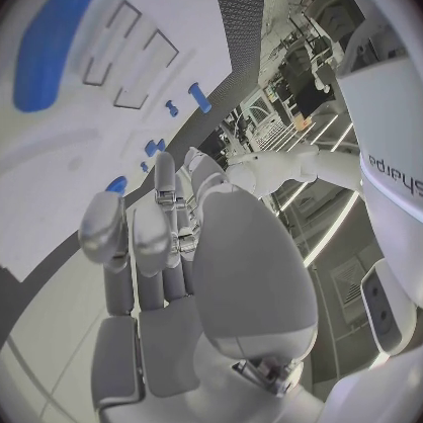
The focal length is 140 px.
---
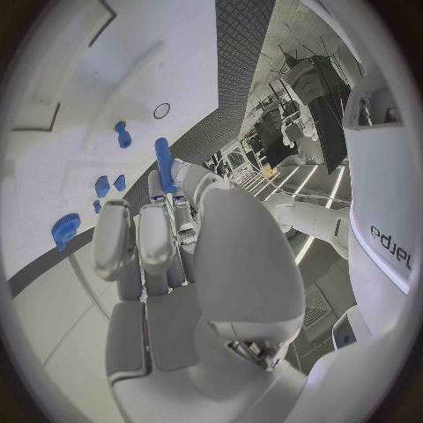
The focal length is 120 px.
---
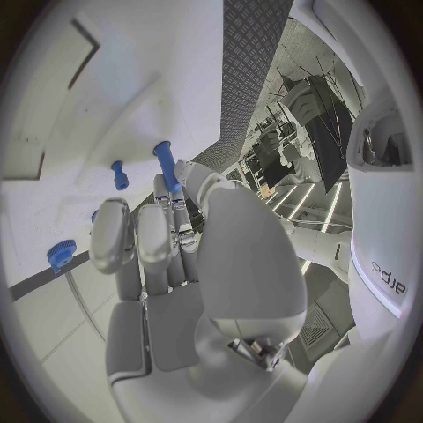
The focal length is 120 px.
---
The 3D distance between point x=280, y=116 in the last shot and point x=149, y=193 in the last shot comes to 317 cm.
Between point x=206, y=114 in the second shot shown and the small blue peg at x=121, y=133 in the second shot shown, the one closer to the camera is the small blue peg at x=121, y=133 in the second shot shown.
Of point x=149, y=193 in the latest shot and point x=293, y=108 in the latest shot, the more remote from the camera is point x=293, y=108 in the latest shot.
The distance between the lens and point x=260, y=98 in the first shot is 222 cm.
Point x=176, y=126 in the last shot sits 11 cm from the camera.
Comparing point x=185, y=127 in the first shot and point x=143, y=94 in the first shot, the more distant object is point x=185, y=127 in the first shot.
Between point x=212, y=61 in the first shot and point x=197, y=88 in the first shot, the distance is 5 cm.
